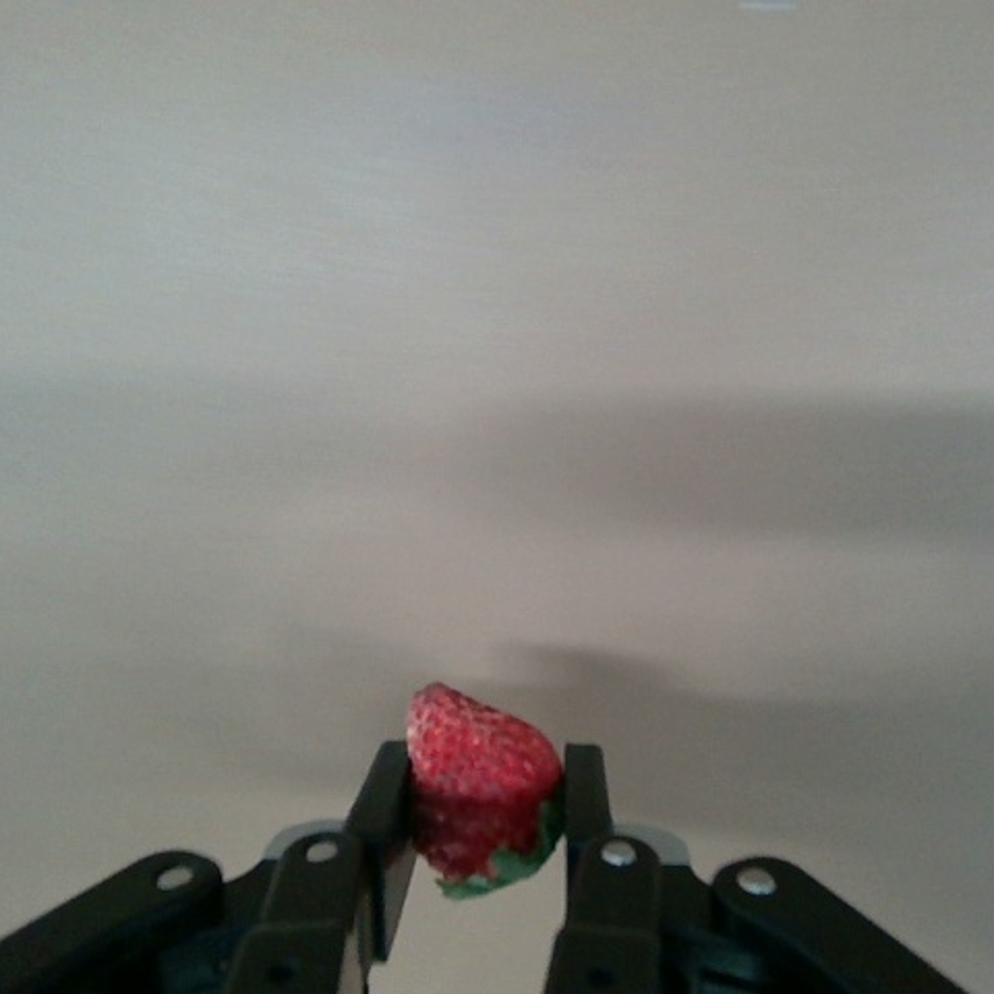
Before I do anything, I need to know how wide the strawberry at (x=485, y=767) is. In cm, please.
Something like 2.6 centimeters.

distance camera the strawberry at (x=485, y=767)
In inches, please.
The camera is 5.5 inches from the strawberry at (x=485, y=767).

